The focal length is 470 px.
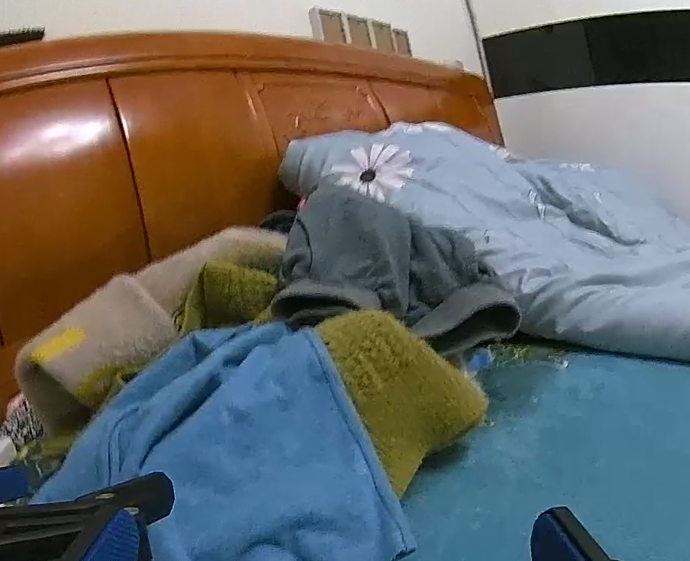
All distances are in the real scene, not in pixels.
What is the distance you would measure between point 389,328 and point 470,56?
172.1 cm

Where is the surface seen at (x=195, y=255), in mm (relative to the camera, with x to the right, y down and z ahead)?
(-149, -29, 454)

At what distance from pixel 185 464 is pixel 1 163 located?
551 millimetres

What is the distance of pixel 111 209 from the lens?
633 mm

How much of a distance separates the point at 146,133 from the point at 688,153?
161.8cm

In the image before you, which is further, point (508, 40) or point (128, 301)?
point (508, 40)

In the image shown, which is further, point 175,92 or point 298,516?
point 175,92

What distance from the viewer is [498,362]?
524 mm

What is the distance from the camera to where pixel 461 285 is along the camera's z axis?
42.6 cm

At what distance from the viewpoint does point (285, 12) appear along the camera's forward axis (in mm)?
1104

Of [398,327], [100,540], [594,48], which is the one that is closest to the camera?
[100,540]

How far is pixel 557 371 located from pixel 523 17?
1667 mm

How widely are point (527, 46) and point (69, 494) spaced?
1950mm

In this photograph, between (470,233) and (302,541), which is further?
(470,233)

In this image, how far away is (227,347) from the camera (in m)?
0.337

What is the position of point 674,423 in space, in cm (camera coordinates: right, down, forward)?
(29.2, 10.9, 32.4)

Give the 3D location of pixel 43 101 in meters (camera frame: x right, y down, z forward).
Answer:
(-0.441, -0.296, 0.567)

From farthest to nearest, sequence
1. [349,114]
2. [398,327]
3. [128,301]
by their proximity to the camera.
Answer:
1. [349,114]
2. [128,301]
3. [398,327]

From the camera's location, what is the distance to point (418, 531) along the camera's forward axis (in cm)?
26.7

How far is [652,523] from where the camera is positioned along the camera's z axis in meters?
0.222

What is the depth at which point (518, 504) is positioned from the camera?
0.275 metres

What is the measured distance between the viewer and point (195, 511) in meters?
0.228

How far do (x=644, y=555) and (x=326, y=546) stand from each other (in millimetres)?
192
